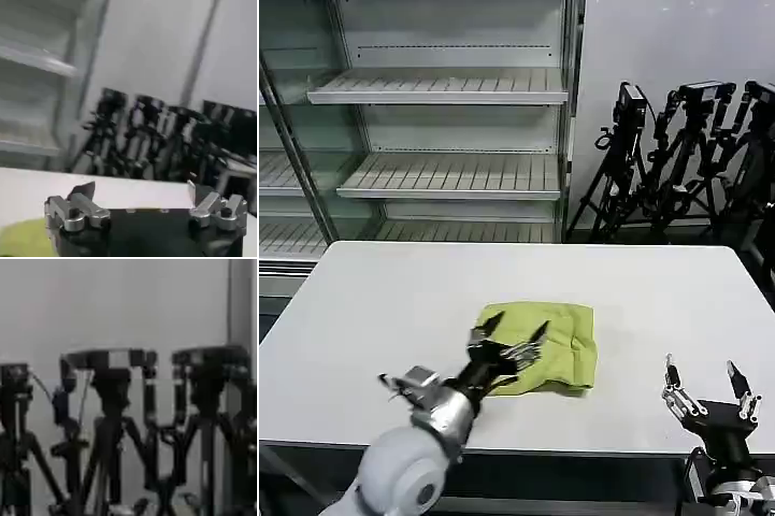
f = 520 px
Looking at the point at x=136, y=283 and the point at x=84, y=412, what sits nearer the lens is the point at x=84, y=412.
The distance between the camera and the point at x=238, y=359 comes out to 1.3 m.
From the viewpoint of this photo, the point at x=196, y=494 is 1.6 m away.
